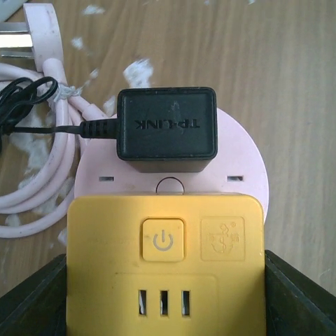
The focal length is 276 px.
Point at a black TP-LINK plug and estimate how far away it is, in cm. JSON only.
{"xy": [166, 129], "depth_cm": 9.3}
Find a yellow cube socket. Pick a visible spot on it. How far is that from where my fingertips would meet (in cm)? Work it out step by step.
Where the fingertips would meet: at (165, 269), depth ~ 9.5 cm
Yellow cube socket: at (166, 266), depth ~ 7.9 cm
Ahead = object depth - fingertip depth = 7.9 - 9.5 = -1.6 cm
Right of the fingertips ~ 0.0 cm
Down from the fingertips ~ -0.7 cm
Distance = sqrt(ahead**2 + right**2 + down**2) = sqrt((-1.6)**2 + 0.0**2 + (-0.7)**2) = 1.7 cm
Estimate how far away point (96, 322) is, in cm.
7.8
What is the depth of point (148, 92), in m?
0.095
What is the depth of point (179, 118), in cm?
9.4
